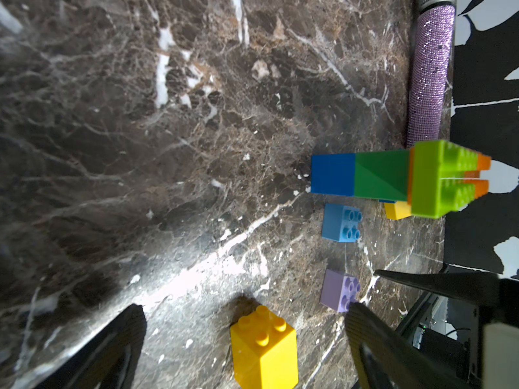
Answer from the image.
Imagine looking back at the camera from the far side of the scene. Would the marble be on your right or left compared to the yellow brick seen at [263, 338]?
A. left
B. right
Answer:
B.
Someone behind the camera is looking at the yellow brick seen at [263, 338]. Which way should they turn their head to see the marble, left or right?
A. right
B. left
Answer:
B.
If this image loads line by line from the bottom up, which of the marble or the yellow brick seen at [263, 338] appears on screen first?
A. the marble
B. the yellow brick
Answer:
B.
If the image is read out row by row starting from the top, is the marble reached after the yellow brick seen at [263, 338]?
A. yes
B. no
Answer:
B.
